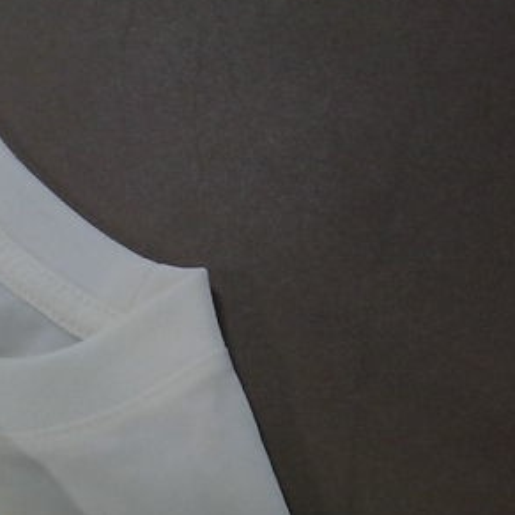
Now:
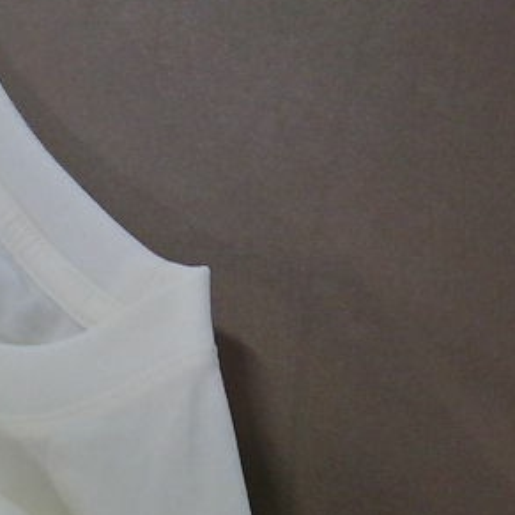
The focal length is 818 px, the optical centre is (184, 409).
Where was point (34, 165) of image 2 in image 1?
[1, 166]
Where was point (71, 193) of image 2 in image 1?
[39, 194]
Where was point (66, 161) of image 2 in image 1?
[34, 161]
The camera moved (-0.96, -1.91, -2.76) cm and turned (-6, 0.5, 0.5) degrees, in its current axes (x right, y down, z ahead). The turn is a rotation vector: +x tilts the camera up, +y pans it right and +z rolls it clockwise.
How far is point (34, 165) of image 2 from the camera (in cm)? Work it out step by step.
In image 1: (1, 166)
Lens distortion: small
Corrected for the turn = (1, 166) rotated by (6, -0.5, -0.5) degrees = (-16, 71)
Disparity in y = 71 - 165 = -94 px
Pixels from centre = 71 - 409 = -338 px
Depth = (focal length * move down - pixels from centre * move ahead) / disparity = (818 * (-1.91) - (-338) * (-2.76)) / (-94) = (-1562.38 - 932.88) / (-94) = -2495.26 / (-94) = 26.5 cm
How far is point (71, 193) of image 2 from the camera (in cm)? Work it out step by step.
In image 1: (39, 194)
Lens distortion: small
Corrected for the turn = (39, 194) rotated by (6, -0.5, -0.5) degrees = (24, 100)
Disparity in y = 100 - 193 = -93 px
Pixels from centre = 100 - 409 = -309 px
Depth = (focal length * move down - pixels from centre * move ahead) / disparity = (818 * (-1.91) - (-309) * (-2.76)) / (-93) = (-1562.38 - 852.84) / (-93) = -2415.22 / (-93) = 26.0 cm
